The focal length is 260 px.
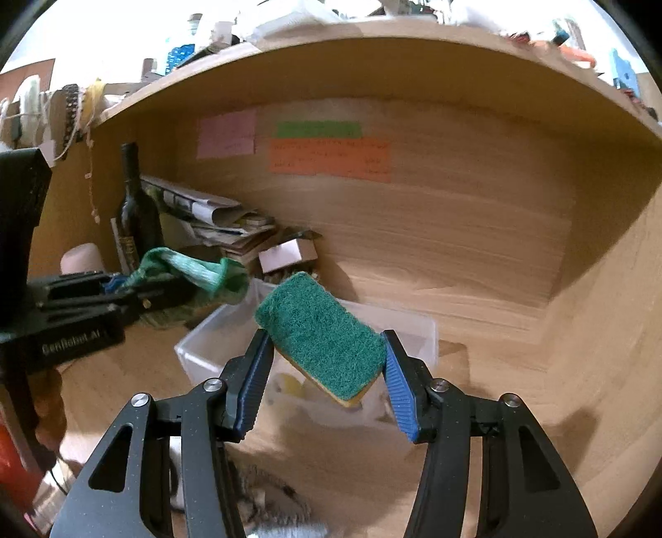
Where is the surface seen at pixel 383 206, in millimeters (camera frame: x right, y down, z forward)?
(87, -98, 367)

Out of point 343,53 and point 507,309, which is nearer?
point 343,53

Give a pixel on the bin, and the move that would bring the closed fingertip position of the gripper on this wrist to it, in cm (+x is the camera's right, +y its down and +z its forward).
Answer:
(426, 331), offset (12.4, 3.7, 16.3)

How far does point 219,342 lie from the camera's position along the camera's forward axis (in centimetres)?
28.1

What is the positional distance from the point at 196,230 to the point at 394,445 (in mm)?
380

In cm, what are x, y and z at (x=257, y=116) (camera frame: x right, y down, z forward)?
(-11.5, -26.3, 36.2)

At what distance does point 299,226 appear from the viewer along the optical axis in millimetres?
432

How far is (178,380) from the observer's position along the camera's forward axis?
27.1 cm

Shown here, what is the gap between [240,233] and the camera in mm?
356

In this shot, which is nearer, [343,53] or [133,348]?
[343,53]

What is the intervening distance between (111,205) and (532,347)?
2.573 feet

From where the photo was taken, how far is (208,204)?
1.051 feet

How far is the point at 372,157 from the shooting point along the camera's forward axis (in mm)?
338

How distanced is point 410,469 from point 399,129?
1.352 ft

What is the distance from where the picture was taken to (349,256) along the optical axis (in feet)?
1.39

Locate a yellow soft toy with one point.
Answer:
[289,382]

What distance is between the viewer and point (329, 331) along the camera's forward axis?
0.382 feet

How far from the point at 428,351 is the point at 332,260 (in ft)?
0.76

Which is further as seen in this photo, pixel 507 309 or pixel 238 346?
pixel 507 309
